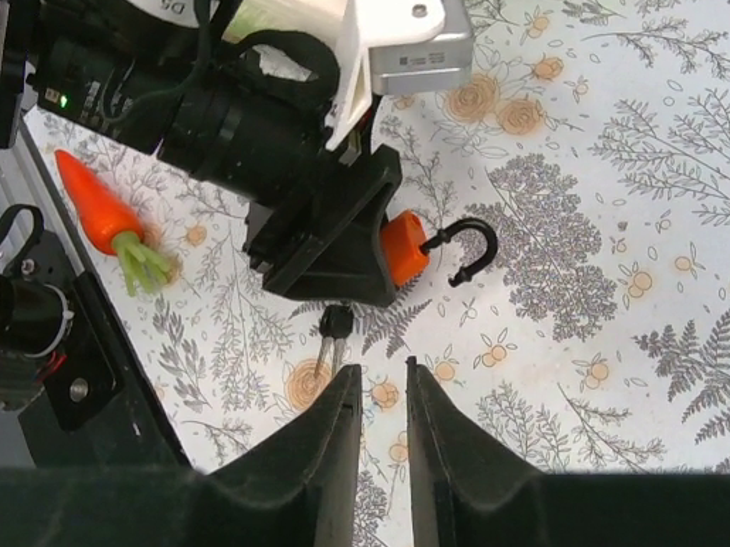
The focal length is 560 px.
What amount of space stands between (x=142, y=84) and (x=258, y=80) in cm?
4.9

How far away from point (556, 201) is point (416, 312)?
117 mm

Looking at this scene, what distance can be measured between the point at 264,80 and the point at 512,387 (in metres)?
0.223

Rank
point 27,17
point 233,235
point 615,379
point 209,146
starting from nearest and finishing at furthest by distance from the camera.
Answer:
point 27,17, point 209,146, point 615,379, point 233,235

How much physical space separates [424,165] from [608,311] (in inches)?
6.49

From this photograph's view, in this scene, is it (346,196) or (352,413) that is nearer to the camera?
(352,413)

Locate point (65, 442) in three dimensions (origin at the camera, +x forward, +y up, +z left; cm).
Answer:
(47.4, -14.4, 25.5)

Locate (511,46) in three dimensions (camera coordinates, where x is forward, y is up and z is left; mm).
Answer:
(406, 164, -106)

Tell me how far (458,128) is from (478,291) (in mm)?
123

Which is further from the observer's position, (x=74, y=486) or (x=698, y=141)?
(x=698, y=141)

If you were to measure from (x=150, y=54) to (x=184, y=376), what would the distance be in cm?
28.7

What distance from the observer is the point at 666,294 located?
317 millimetres

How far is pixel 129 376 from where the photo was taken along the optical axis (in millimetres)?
467

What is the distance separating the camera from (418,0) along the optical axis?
0.221 meters

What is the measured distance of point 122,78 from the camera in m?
0.227

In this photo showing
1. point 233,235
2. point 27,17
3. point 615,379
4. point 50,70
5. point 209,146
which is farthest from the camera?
point 233,235

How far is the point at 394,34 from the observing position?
21.7cm

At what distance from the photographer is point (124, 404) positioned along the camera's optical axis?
462 mm

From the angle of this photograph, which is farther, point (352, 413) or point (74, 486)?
point (352, 413)

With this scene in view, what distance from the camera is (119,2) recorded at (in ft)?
0.637

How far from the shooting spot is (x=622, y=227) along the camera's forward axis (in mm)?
338

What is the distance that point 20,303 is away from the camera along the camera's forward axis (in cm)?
45.8

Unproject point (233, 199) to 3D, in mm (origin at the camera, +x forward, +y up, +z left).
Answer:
(473, 61, 109)
